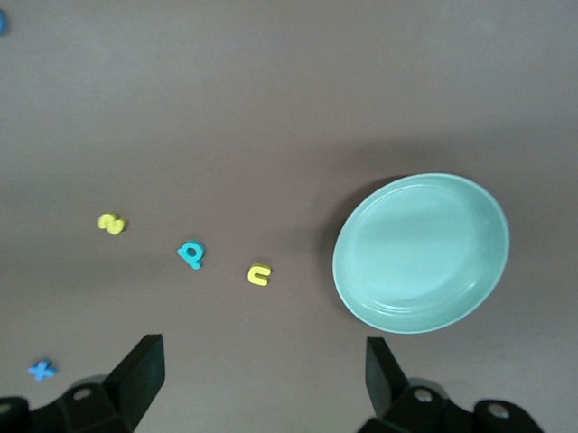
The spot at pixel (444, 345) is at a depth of 46.2 cm.
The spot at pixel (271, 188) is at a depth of 38.0 cm.
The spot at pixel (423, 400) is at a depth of 10.1 cm.
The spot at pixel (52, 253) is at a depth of 39.6 cm.
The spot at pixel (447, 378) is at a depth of 48.1 cm.
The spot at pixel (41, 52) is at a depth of 32.7 cm.
